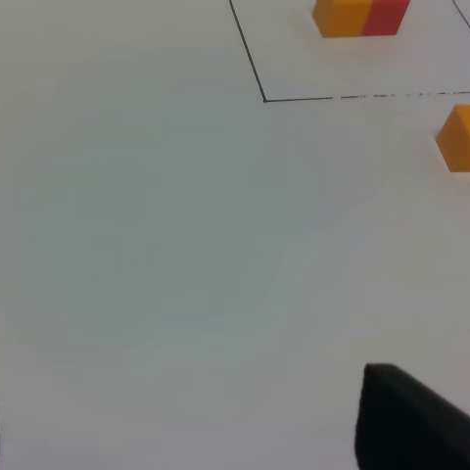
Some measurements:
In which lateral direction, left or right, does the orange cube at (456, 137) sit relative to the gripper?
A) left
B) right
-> B
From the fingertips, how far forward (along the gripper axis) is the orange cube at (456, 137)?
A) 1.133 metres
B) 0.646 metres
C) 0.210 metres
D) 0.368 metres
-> D
